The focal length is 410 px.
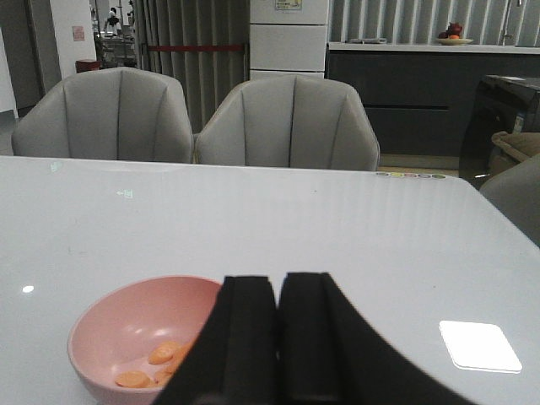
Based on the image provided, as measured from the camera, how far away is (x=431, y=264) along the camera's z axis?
536 millimetres

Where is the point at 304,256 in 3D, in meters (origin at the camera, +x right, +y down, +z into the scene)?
(0.048, 0.083, 0.547)

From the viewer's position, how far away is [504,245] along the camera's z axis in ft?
1.924

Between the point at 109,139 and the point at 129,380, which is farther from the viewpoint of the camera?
the point at 109,139

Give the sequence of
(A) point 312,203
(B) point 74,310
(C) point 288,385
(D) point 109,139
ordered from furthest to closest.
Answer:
(D) point 109,139, (A) point 312,203, (B) point 74,310, (C) point 288,385

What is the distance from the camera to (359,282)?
49.3cm

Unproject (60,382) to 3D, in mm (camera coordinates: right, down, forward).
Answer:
(-171, 156, 345)

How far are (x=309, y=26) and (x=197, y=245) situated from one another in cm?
277.3

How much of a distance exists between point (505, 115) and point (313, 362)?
196.0cm

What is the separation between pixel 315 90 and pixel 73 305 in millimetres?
881

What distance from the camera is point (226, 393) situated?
0.229 ft

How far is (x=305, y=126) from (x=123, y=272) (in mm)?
760

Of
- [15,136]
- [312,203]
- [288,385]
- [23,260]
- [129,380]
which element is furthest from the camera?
[15,136]

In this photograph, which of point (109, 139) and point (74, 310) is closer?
point (74, 310)

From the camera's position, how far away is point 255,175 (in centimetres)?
84.2

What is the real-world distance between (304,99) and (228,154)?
0.864 ft

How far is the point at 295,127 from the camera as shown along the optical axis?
1169mm

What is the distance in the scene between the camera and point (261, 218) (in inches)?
25.63

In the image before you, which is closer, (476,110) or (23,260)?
(23,260)

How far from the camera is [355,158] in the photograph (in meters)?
1.057

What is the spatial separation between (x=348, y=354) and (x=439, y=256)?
52.3 centimetres

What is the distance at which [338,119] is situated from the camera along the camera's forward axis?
1.111 metres

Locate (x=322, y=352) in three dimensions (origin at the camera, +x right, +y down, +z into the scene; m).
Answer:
(0.011, 0.032, 0.085)
